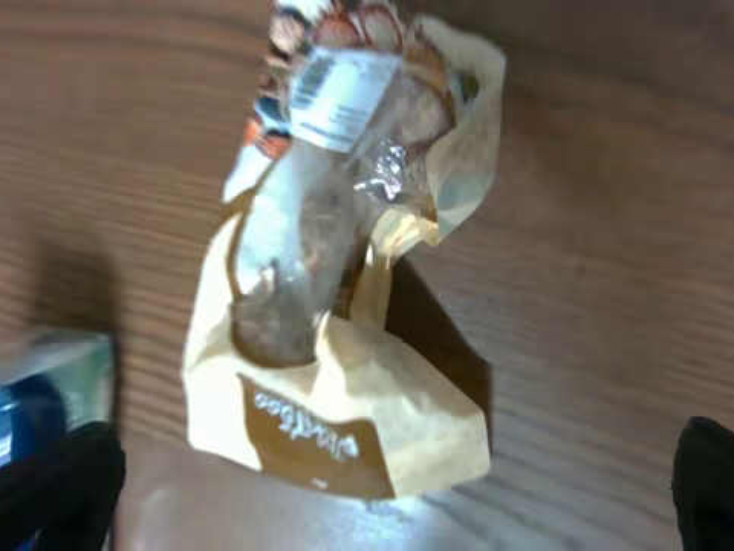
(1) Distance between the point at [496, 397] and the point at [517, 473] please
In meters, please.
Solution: 0.037
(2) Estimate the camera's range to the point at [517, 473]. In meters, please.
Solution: 0.225
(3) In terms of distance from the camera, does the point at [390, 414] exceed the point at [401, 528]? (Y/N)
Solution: N
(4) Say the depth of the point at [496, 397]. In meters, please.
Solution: 0.224
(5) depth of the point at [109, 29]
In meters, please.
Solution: 0.244
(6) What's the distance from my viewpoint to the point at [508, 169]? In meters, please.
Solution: 0.212
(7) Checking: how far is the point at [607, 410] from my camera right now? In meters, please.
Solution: 0.214
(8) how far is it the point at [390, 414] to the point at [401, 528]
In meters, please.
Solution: 0.090
